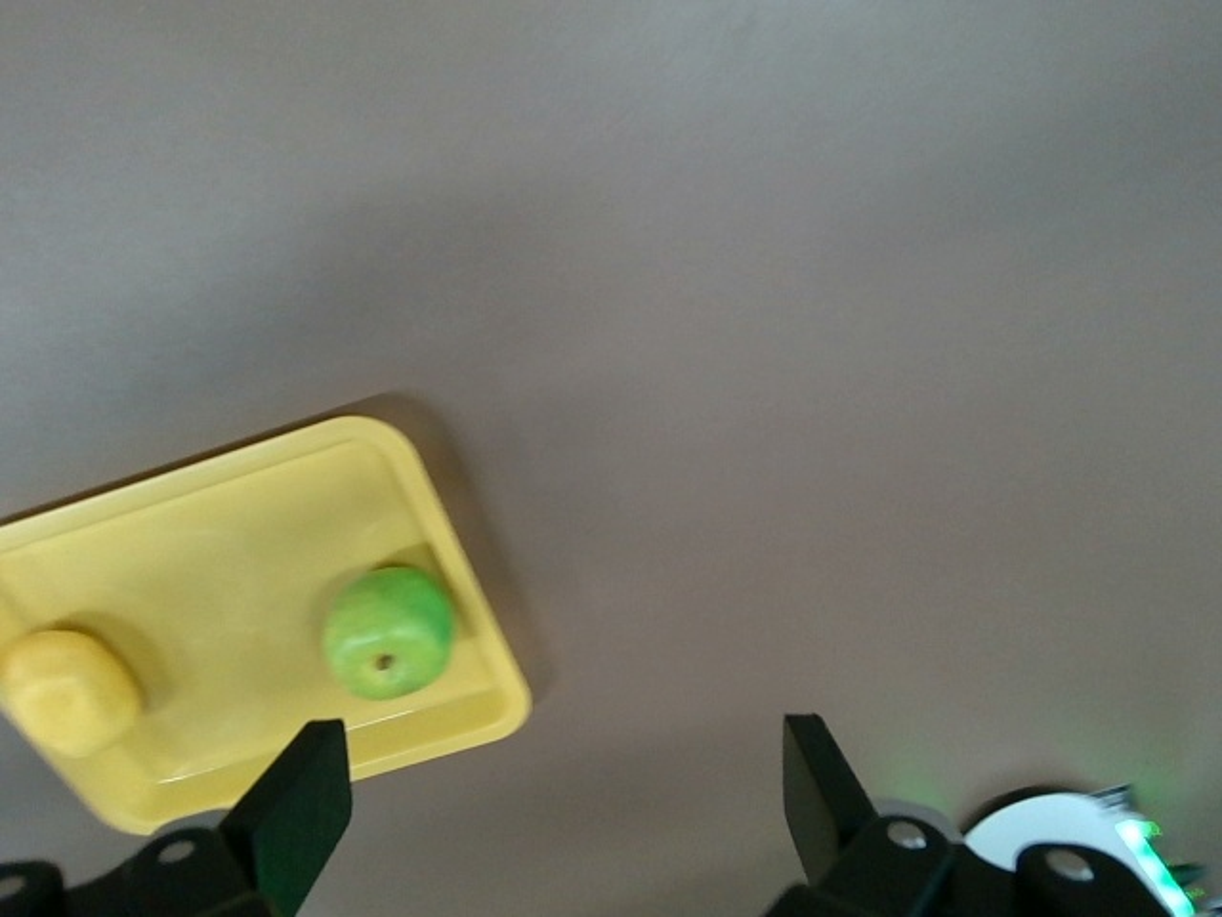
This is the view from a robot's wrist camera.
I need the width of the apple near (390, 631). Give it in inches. Probably around 3.2 inches.
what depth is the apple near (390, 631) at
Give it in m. Its depth is about 0.444 metres.
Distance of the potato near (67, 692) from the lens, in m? The potato near (67, 692) sits about 0.479 metres away.
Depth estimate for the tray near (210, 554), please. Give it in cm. 48.5 centimetres.
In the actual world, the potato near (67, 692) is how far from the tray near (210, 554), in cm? Roughly 12.8 centimetres.
